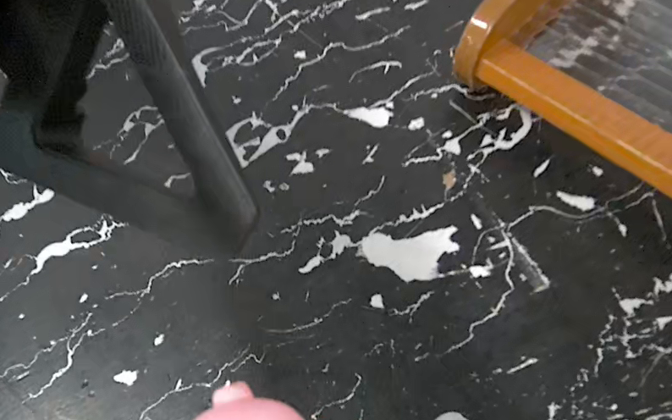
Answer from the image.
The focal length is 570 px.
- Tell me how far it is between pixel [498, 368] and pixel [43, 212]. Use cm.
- 22.1 centimetres
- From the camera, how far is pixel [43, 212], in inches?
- 10.6 inches
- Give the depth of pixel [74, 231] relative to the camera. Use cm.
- 26.4 centimetres
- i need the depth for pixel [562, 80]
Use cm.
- 26.6 centimetres
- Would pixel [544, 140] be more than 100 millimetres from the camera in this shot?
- Yes
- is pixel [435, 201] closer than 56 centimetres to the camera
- Yes
